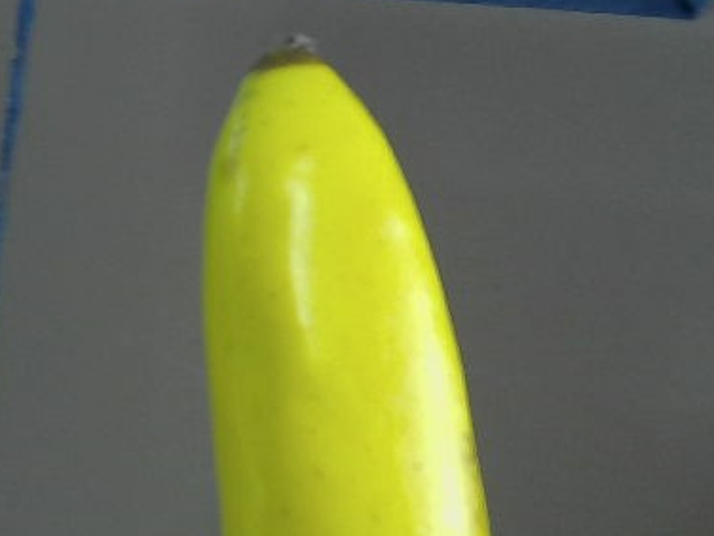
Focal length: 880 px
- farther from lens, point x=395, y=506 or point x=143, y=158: point x=143, y=158
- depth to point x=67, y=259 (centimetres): 41.9
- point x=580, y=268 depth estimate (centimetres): 36.9
